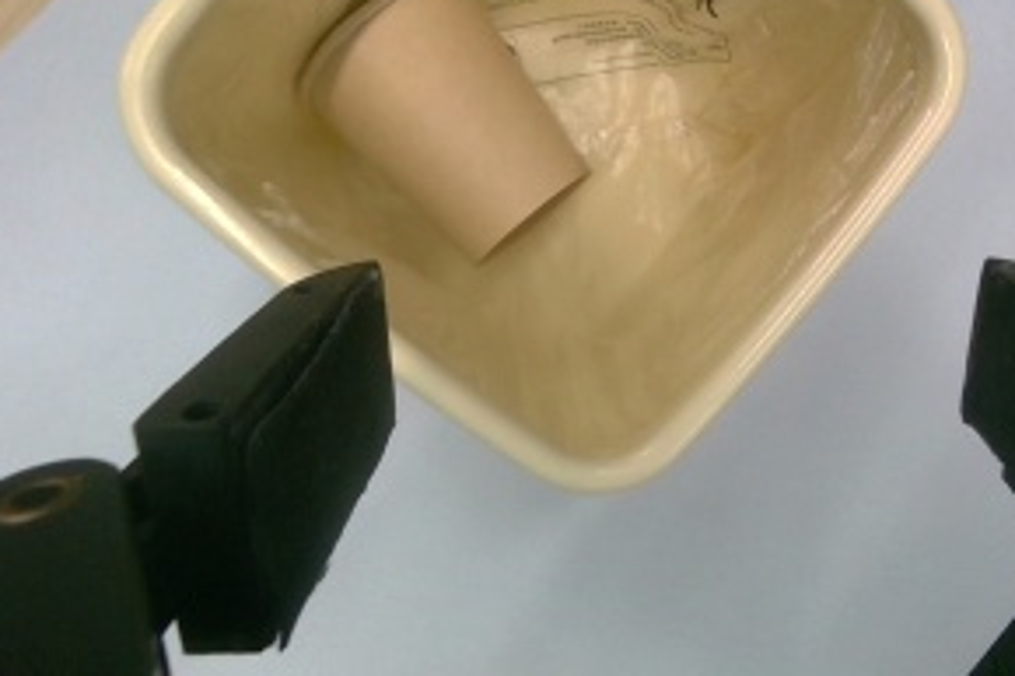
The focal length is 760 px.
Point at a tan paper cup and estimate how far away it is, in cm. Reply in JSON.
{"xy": [418, 85], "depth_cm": 24.7}
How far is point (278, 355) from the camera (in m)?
0.073
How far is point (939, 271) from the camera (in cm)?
34.9
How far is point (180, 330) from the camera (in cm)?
30.1
